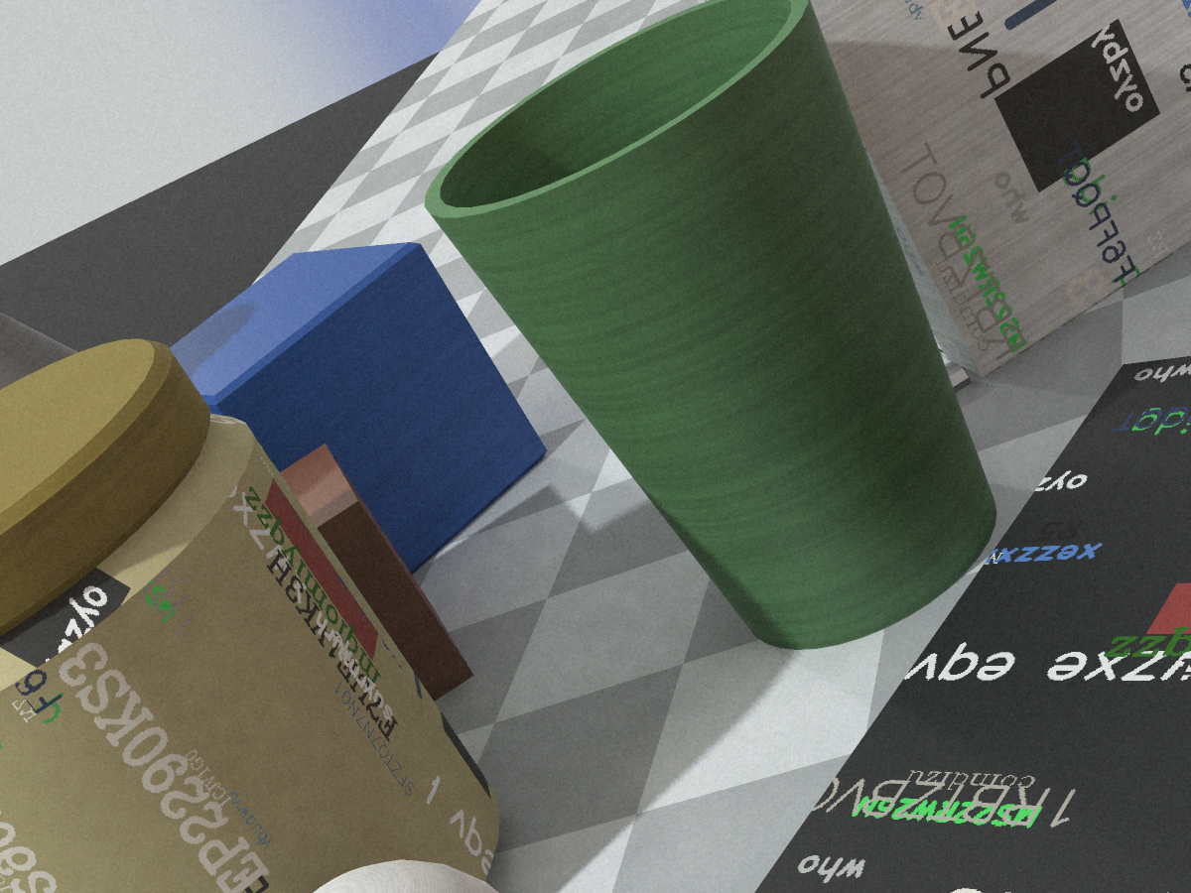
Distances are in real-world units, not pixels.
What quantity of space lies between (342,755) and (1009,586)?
4.27 inches

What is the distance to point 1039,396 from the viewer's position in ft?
1.300

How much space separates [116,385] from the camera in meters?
0.318

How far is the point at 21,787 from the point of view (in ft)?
0.969

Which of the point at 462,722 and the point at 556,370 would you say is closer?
the point at 556,370

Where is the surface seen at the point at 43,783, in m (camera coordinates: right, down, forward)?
(-0.079, 0.048, 0.295)

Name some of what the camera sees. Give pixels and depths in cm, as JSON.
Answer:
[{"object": "cube", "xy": [369, 387], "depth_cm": 46.9}]

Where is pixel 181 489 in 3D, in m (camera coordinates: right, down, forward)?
(-0.062, 0.007, 0.310)

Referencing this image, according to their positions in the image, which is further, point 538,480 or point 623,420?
point 538,480

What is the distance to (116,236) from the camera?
5242 millimetres

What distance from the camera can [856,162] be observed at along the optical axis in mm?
333

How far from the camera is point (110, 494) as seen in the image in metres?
0.298

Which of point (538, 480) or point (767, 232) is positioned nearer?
point (767, 232)

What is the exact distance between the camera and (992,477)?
37.9 cm

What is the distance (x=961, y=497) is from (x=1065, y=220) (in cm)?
8.3

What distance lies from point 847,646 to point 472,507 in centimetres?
15.1

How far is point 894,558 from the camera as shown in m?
0.348

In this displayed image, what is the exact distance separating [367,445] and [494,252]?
150mm
